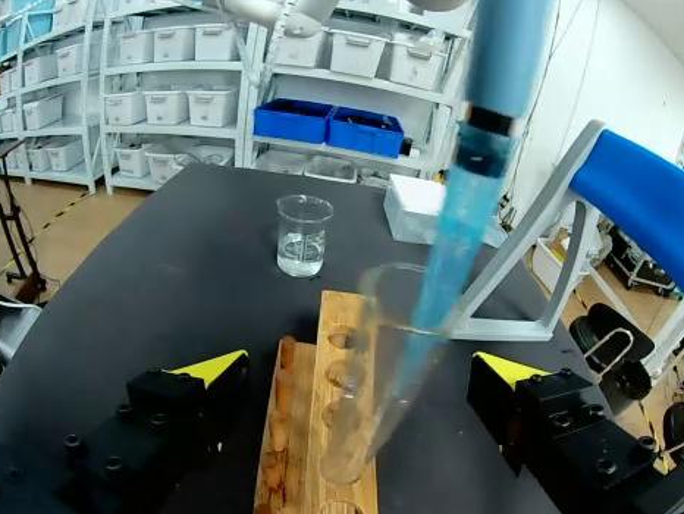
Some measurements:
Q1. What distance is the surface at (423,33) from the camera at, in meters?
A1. It's about 1.518 meters away.

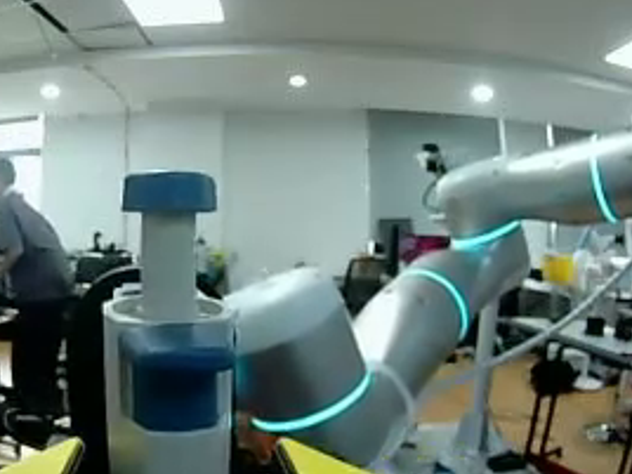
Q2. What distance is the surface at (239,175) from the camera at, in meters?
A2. It's about 5.232 meters away.

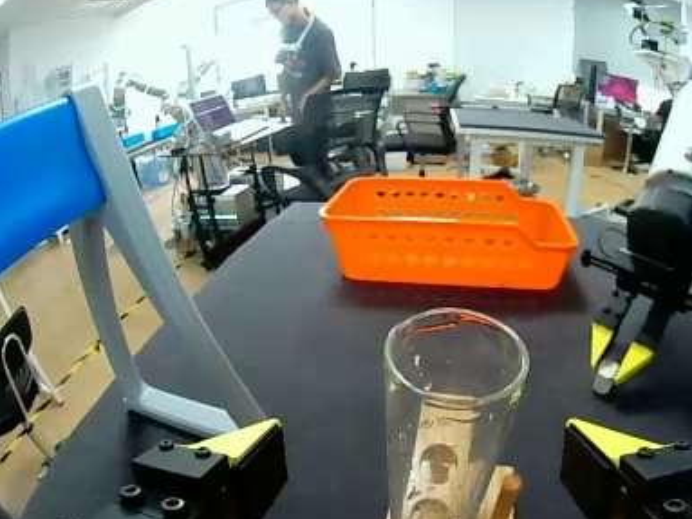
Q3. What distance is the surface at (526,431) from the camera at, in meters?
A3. It's about 0.248 meters away.

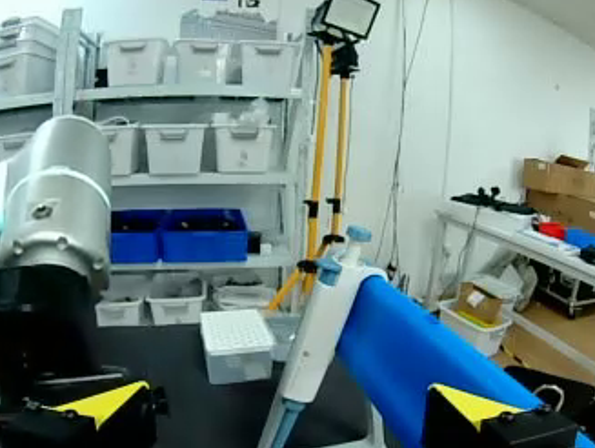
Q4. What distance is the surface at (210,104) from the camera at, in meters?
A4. It's about 2.057 meters away.

